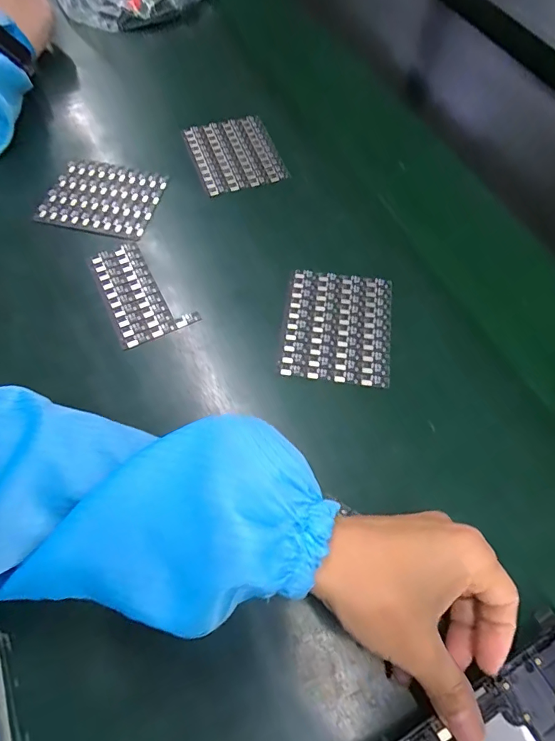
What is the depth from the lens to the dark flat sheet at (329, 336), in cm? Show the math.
Edges: (335, 274), (335, 383)
Real span across the view: about 8.5 cm
Apparent span = 383 - 274 = 109 px
Focal length: about 460 px
Depth = focal length * real span / apparent span = 460 * 8.5 / 109 = 35.9 cm
